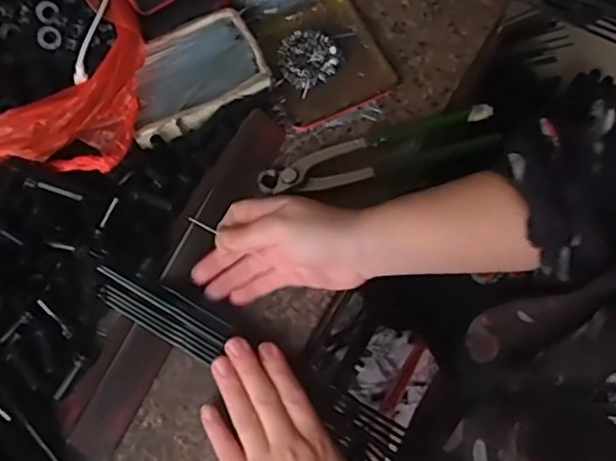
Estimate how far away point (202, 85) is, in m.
0.508
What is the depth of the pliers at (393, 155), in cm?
49.4
